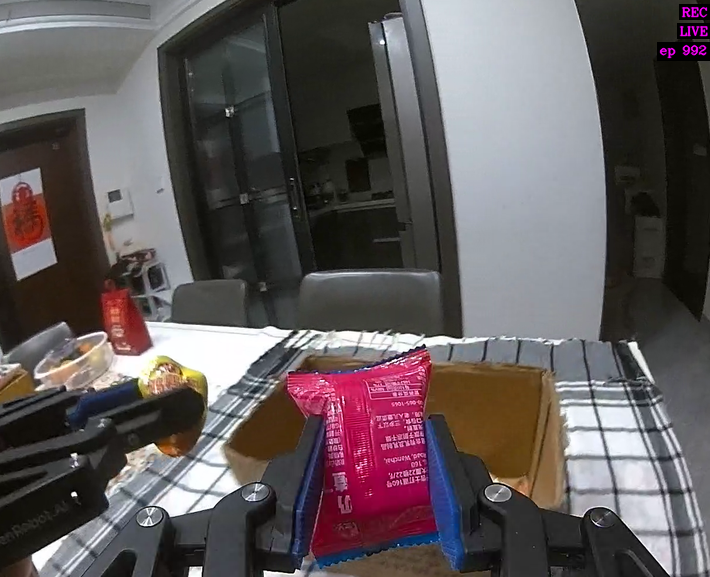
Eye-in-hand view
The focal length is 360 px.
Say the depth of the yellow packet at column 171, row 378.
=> 14.7 centimeters
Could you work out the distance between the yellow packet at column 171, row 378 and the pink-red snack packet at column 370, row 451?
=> 10.0 centimeters
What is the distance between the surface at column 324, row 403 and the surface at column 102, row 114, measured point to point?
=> 275.1 centimeters
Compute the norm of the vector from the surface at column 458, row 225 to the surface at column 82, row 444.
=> 137.8 centimeters
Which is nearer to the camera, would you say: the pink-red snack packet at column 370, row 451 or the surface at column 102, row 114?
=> the pink-red snack packet at column 370, row 451
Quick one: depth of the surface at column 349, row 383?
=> 12.4 centimeters
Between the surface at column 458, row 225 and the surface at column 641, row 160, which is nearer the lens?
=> the surface at column 458, row 225
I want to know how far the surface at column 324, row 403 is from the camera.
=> 12.0 centimeters
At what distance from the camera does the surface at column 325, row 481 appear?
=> 10.2 centimeters
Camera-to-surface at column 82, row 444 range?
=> 8.7 centimeters
